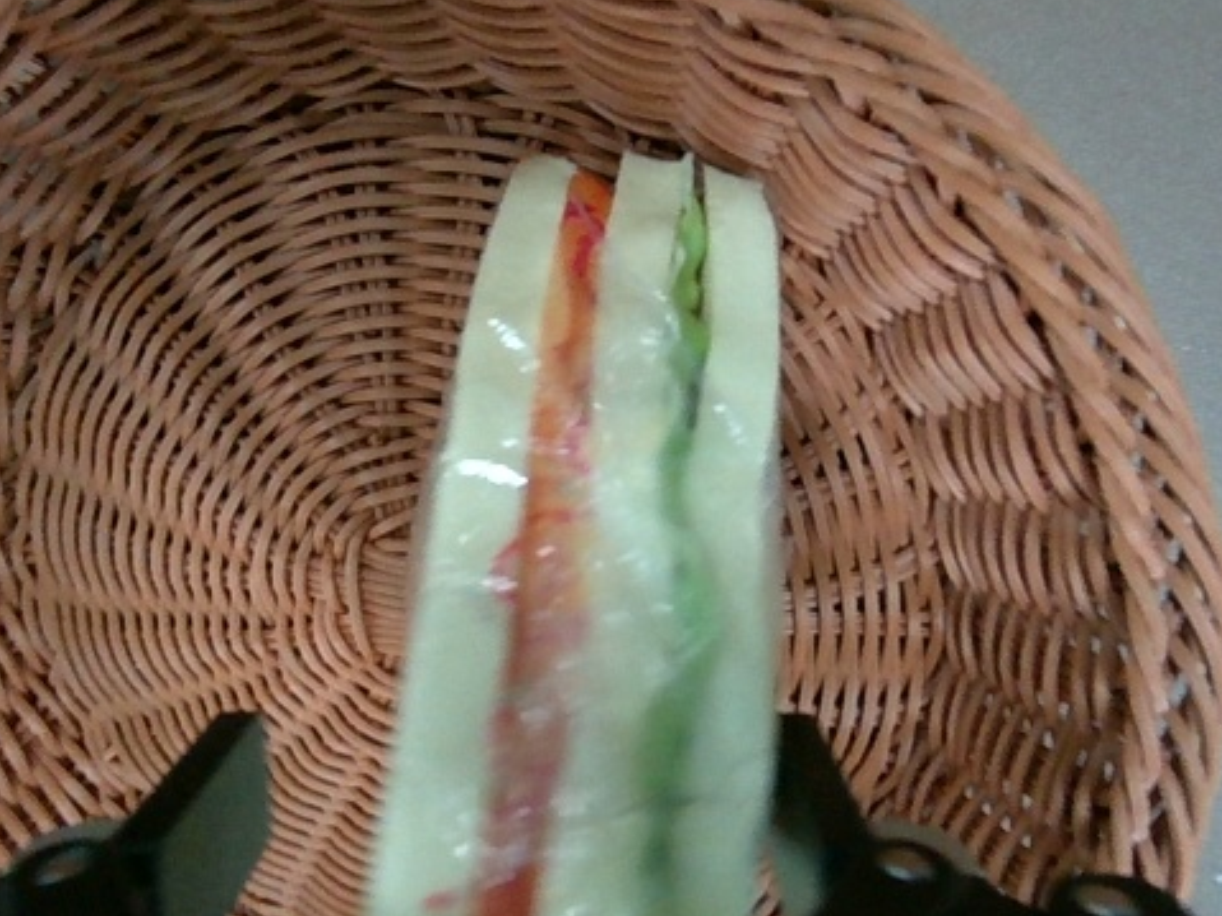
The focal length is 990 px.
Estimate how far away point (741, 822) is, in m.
0.120
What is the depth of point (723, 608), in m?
0.133
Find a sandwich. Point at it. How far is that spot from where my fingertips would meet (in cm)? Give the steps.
Where the fingertips would meet: at (522, 738), depth ≈ 16.3 cm
Sandwich: at (603, 636), depth ≈ 12.7 cm
Ahead = object depth - fingertip depth = 12.7 - 16.3 = -3.6 cm
Right of the fingertips ≈ 1.3 cm
Down from the fingertips ≈ -2.5 cm
Straight-line distance = √(ahead² + right² + down²) = √((-3.6)² + 1.3² + (-2.5)²) = 4.6 cm
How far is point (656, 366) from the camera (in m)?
0.150
